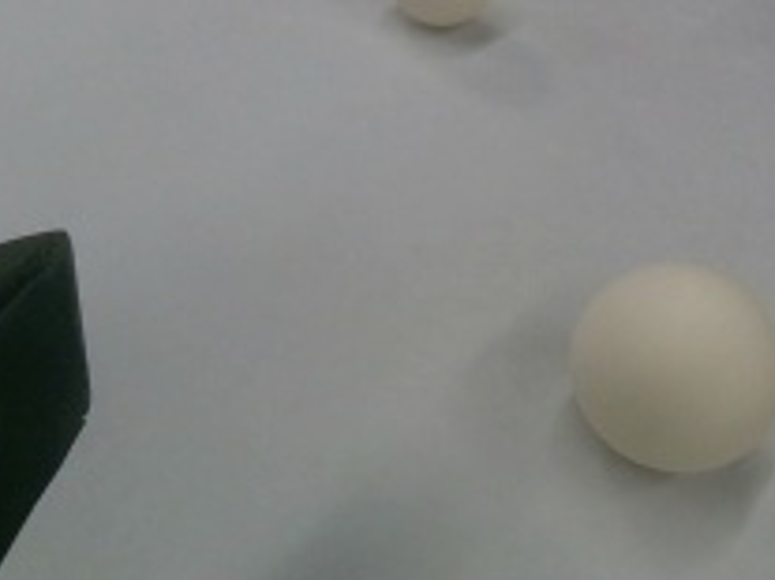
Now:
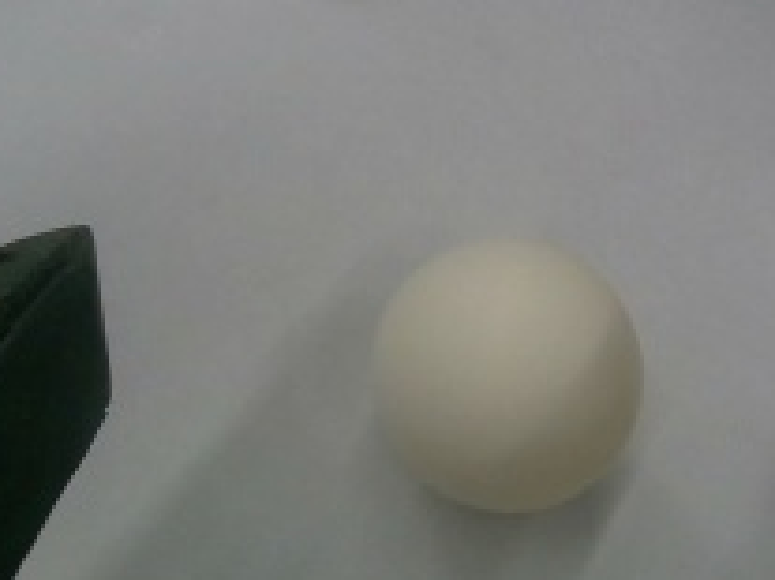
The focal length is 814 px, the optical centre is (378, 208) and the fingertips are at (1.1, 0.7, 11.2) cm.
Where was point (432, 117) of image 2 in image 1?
[588, 195]
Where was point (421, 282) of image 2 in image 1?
[609, 294]
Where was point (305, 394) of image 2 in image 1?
[502, 389]
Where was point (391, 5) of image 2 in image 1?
[547, 110]
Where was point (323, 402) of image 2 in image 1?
[518, 395]
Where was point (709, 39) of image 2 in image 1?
out of view
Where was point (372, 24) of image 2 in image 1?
[533, 124]
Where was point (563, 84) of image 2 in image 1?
[697, 173]
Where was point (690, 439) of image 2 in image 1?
out of view
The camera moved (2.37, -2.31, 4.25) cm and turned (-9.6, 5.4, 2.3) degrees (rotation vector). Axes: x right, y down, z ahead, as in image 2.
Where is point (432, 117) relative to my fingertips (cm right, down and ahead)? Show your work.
Match in image 1: (588, 195)
Lens distortion: small
With the camera's turn undone = (588, 195) rotated by (9.6, -5.4, -2.3) degrees = (507, 52)
Parallax in x = 507 − 432 = 75 px
Pixels from centre = 507 − 378 = 129 px
Depth = (focal length × move right − pixels from centre × move ahead) / parallax = (814 × 2.37 − 129 × 4.25) / 75 = (1929.18 − 548.25) / 75 = 1380.93 / 75 = 18.4 cm
Right of the camera = (x − centre x) × depth / focal length = (432 − 378) × 18.4 / 814 = 1.2 cm
Down from the camera = (y − centre y) × depth / focal length = (117 − 208) × 18.4 / 814 = -2.1 cm
From the fingertips = (right, down, depth) − fingertips = (1.2, -2.1, 18.4) − (1.1, 0.7, 11.2) = (0.1, -2.8, 7.2) cm
Would closing now pinch that exact spot? no
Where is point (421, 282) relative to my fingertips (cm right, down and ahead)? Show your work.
Match in image 1: (609, 294)
Lens distortion: small
With the camera's turn undone = (609, 294) rotated by (9.6, -5.4, -2.3) degrees = (528, 149)
Parallax in y = 149 − 282 = -133 px
Pixels from centre = 149 − 208 = -59 px
Depth = (focal length × move down − pixels from centre × move ahead) / parallax = (814 × (-2.31) − (-59) × 4.25) / (-133) = (-1880.34 − (-250.75)) / (-133) = -1629.59 / (-133) = 12.3 cm
Right of the camera = (x − centre x) × depth / focal length = (421 − 378) × 12.3 / 814 = 0.6 cm
Down from the camera = (y − centre y) × depth / focal length = (282 − 208) × 12.3 / 814 = 1.1 cm
From the fingertips = (right, down, depth) − fingertips = (0.6, 1.1, 12.3) − (1.1, 0.7, 11.2) = (-0.5, 0.4, 1.1) cm
Would closing now pinch that exact spot? maybe
